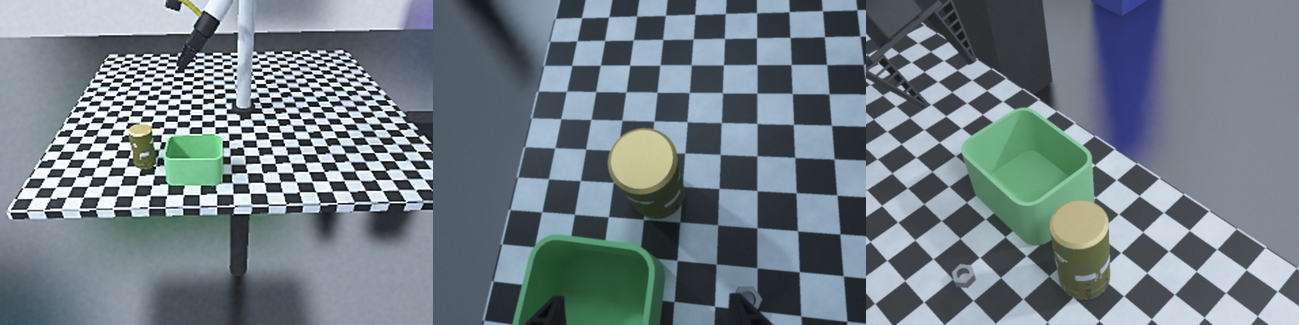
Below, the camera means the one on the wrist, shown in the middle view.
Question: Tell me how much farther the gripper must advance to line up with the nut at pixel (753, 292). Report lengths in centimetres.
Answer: About 20.5 cm

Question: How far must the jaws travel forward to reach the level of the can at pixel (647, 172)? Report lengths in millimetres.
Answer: About 194 mm

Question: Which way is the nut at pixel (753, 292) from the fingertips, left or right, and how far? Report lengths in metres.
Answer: Right by 0.113 m

